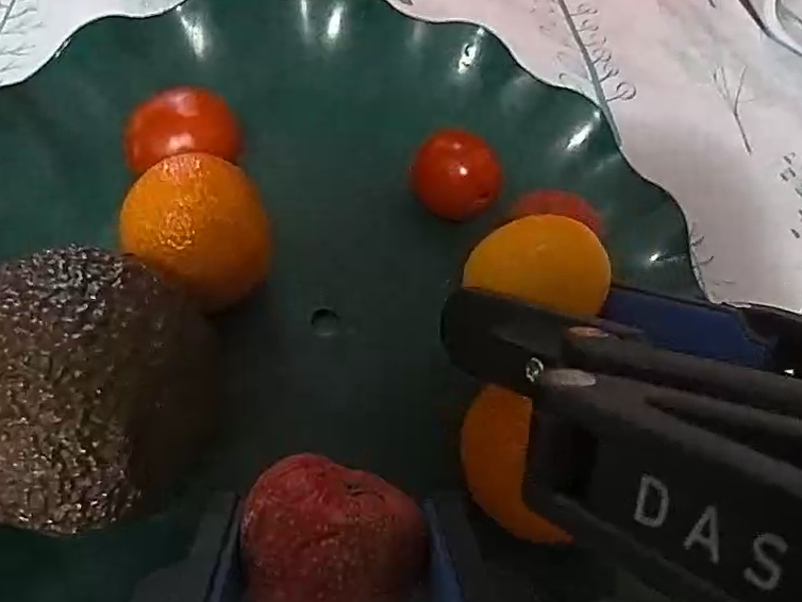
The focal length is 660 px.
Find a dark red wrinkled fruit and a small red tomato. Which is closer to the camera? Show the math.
Dark red wrinkled fruit: at (330, 542), depth ≈ 10.0 cm
Small red tomato: at (454, 173), depth ≈ 18.4 cm
Comparison: 10.0 < 18.4
Closer to the camera: dark red wrinkled fruit
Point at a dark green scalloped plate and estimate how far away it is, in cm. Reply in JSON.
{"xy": [336, 82], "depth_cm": 20.7}
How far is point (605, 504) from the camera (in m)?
0.07
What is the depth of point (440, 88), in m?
0.21
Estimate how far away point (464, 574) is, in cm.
9.3
